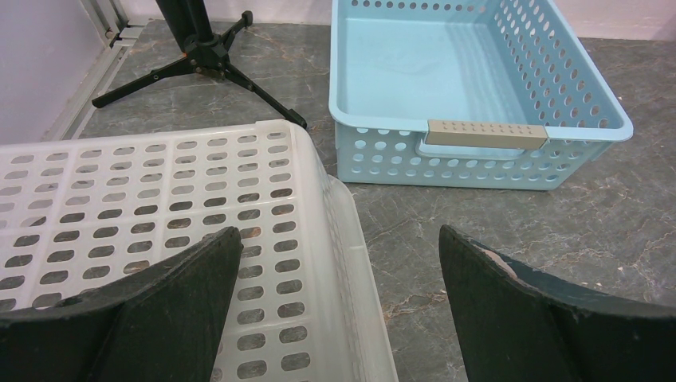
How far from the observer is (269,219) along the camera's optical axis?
15.5 centimetres

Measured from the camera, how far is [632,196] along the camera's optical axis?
0.991 ft

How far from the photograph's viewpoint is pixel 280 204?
6.29 inches

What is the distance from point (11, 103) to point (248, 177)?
33.0 centimetres

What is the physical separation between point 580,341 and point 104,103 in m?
0.403

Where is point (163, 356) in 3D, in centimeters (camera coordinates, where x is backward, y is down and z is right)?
(-8.4, 4.1, -4.4)

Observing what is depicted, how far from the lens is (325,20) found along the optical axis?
0.455 metres

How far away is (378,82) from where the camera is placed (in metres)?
0.374

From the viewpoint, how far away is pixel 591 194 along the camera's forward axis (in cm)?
30.1

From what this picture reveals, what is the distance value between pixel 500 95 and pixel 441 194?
0.158 meters

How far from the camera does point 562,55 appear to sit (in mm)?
302

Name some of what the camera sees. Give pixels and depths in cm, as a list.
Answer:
- upturned white basket (143,199): 15.8 cm

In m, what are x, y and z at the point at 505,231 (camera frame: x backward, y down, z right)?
(-0.276, 0.032, 0.130)

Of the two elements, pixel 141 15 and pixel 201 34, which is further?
pixel 141 15

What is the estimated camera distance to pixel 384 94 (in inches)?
14.28

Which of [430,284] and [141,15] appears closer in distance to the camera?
[430,284]

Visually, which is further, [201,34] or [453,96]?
[453,96]

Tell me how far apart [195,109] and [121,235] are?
0.733ft
